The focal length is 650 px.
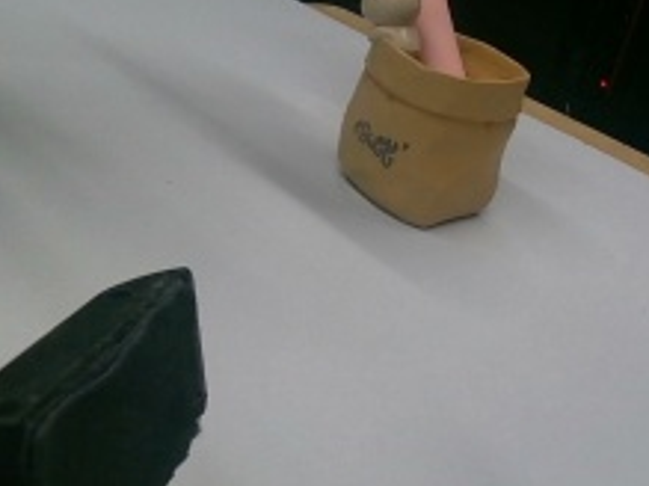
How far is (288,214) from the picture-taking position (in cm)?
30.4

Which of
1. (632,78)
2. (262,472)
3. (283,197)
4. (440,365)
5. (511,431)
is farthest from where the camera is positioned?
(632,78)

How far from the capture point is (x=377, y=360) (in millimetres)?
227

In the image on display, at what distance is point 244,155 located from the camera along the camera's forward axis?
348 mm

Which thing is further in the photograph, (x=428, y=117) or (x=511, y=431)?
(x=428, y=117)

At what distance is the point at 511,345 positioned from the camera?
243 millimetres

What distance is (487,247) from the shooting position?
11.93 inches

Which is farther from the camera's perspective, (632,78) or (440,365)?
(632,78)

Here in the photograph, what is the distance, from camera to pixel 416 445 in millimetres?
196

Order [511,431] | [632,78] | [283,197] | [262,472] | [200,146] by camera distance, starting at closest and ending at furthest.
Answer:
[262,472]
[511,431]
[283,197]
[200,146]
[632,78]

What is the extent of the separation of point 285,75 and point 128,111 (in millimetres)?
131

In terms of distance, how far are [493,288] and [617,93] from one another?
1823mm

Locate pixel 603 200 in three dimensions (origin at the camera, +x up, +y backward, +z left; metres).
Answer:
(0.026, -0.370, -0.169)

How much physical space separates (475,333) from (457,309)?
0.015m

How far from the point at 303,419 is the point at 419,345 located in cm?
5.7

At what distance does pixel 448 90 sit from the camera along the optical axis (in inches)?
10.68

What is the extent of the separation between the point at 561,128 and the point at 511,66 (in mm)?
242

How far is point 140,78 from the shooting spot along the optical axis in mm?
417

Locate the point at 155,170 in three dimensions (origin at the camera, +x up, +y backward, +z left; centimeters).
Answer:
(3.4, -32.2, 7.8)

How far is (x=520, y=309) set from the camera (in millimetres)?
264

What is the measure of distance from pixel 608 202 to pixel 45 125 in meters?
0.309

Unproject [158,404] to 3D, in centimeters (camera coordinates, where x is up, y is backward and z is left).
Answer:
(-1.9, -7.8, 1.9)
